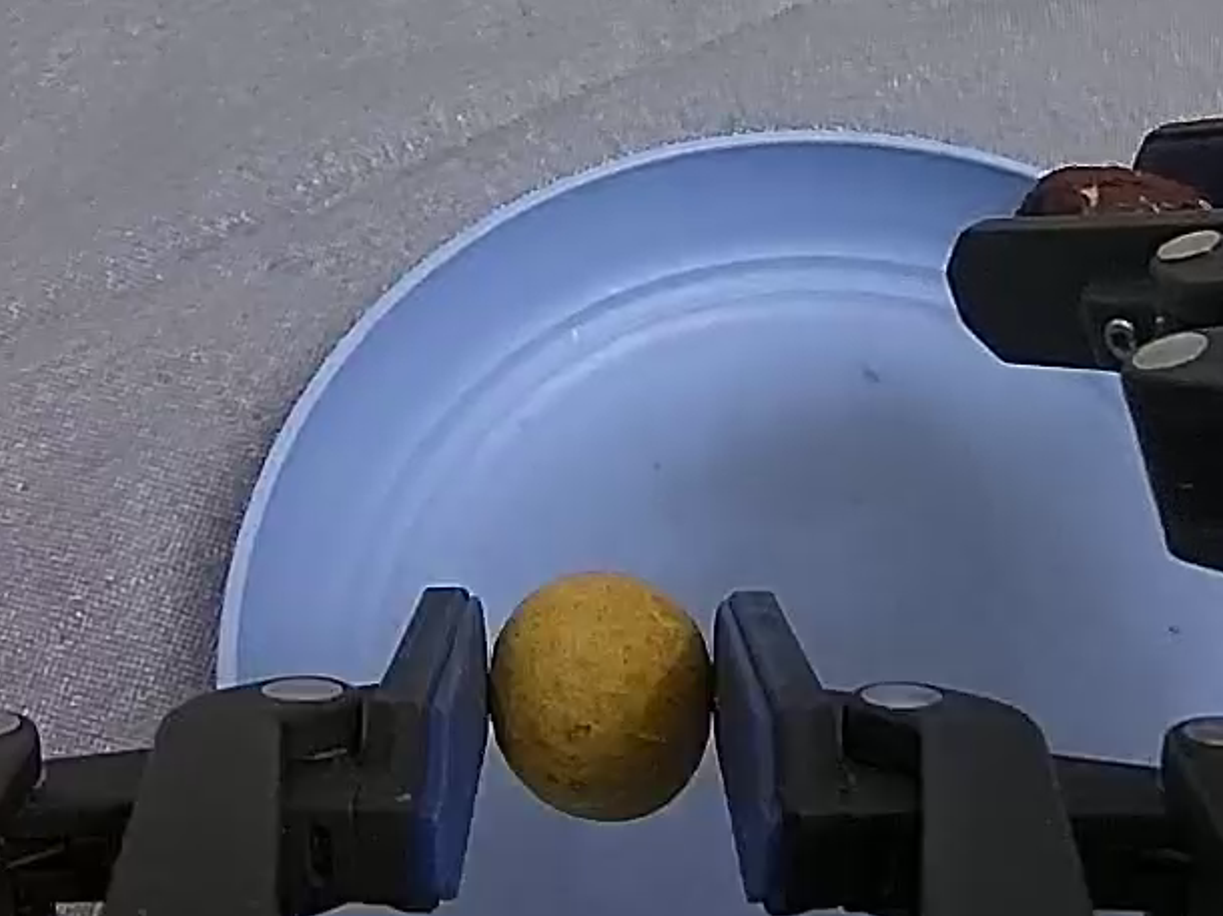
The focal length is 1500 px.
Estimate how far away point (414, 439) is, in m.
0.239
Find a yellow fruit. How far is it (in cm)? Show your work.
Pixel: (602, 666)
Opposite edges: (600, 574), (600, 820)
Size in pixels = 820 - 574 = 246 px
Real size ~ 2.4 cm
Distance = focal length * real size / size in pixels = 1500 * 2.4 / 246 = 14.6 cm
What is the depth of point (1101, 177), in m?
0.188
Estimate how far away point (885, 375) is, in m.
0.263
